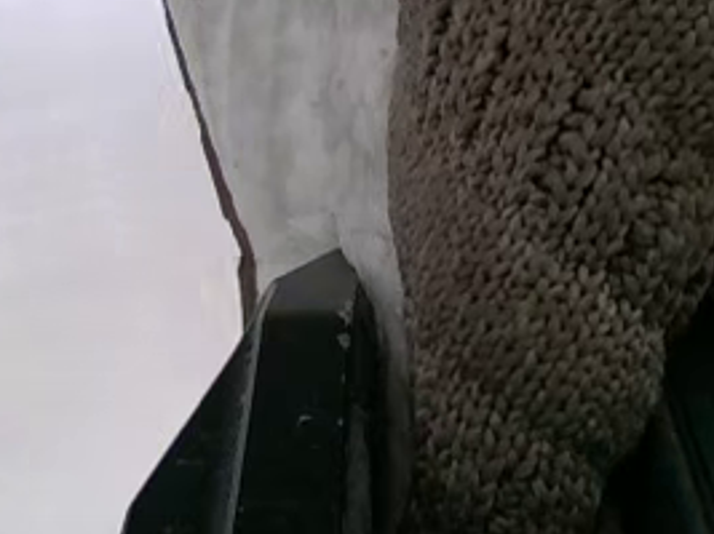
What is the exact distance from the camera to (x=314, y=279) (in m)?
0.083

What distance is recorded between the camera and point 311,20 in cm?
10.5

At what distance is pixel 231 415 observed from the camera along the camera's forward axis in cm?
7.2

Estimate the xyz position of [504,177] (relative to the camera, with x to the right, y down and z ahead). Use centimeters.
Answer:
(0.9, -0.6, 6.6)

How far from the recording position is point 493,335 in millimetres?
67

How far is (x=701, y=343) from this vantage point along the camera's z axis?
73mm

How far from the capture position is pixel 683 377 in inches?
2.75

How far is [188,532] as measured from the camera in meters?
0.066

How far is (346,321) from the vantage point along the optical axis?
74 millimetres

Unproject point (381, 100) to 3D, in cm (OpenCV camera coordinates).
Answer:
(0.2, -1.5, 9.5)

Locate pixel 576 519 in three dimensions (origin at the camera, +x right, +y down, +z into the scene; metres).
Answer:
(0.014, 0.016, 0.067)

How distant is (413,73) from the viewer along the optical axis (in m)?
0.073
